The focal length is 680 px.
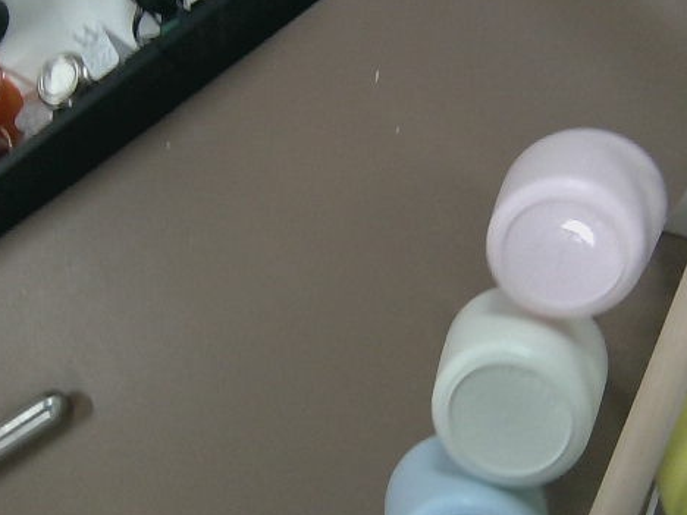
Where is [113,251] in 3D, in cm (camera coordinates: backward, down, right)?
(-51.8, -0.4, -17.3)

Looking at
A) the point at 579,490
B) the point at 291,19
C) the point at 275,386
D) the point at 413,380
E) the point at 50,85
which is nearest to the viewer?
the point at 579,490

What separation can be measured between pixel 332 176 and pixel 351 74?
7.4 cm

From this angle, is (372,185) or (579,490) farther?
(372,185)

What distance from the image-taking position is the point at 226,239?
1.597ft

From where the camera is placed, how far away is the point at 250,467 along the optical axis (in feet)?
1.470

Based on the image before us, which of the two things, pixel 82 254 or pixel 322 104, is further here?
pixel 82 254

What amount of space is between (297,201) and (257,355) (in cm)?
10.9

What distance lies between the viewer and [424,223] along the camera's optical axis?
0.439 meters

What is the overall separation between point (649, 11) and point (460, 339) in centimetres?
26.9

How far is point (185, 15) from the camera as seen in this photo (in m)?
0.481

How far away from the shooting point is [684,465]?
27.0cm

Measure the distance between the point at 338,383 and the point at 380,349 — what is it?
0.036m

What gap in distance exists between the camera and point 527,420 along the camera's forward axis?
250 mm

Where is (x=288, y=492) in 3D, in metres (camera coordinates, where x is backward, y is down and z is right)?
(-0.436, 0.150, -0.035)

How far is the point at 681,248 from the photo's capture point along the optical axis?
38.4 centimetres

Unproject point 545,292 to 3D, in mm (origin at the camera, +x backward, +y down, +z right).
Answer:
(-259, 13, 77)

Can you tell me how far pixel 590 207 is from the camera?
0.244m

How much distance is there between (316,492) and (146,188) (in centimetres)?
25.6

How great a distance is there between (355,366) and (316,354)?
0.029 m

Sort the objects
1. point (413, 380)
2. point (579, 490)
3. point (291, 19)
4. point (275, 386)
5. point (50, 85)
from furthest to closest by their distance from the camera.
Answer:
point (50, 85) → point (291, 19) → point (275, 386) → point (413, 380) → point (579, 490)

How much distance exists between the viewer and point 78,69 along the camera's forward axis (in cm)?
58.4

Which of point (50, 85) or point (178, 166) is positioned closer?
point (178, 166)
